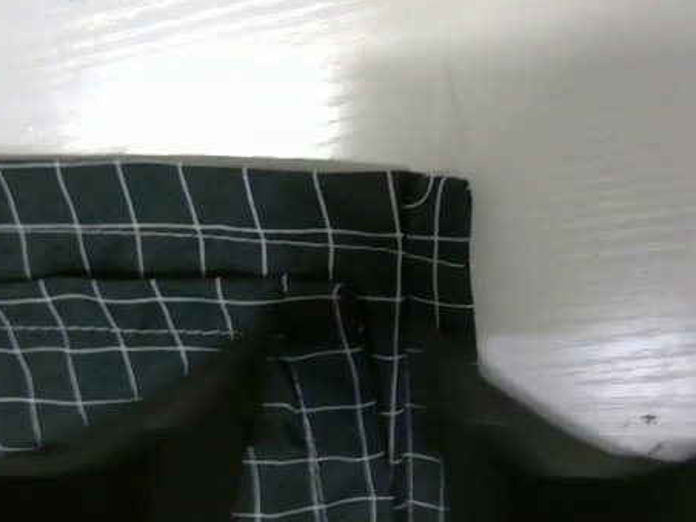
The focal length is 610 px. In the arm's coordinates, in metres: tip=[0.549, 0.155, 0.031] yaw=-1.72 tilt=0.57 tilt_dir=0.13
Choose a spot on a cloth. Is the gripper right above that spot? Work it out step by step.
Cloth: at (39, 293)
Where the gripper would land: (346, 331)
Error right in the image ≈ -0.085 m
Error up in the image ≈ 0.006 m
Image right, in the arm's axes = (cos(yaw), sin(yaw)) = (cos(-1.72), sin(-1.72)) = (-0.149, -0.989)
Image up, in the arm's axes = (-sin(yaw), cos(yaw)) = (0.989, -0.149)
Move = error right * image right + error up * image up = -0.085 * (-0.149, -0.989) + 0.006 * (0.989, -0.149) = (0.019, 0.083) m
Goal = tip + move = (0.549, 0.155) + (0.019, 0.083) = (0.568, 0.238) m
Distance to move = sqrt(0.019^2 + 0.083^2) = 0.085 m
Lined up (within 0.02 m)? 0.085 >= 0.02, so no
